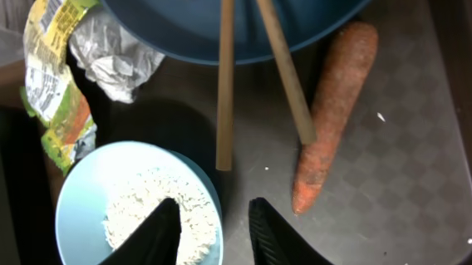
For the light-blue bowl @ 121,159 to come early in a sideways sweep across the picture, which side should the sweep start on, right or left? left
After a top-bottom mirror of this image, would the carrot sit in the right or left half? right
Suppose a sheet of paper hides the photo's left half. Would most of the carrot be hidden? no
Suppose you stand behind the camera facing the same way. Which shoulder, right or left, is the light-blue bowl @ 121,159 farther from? right
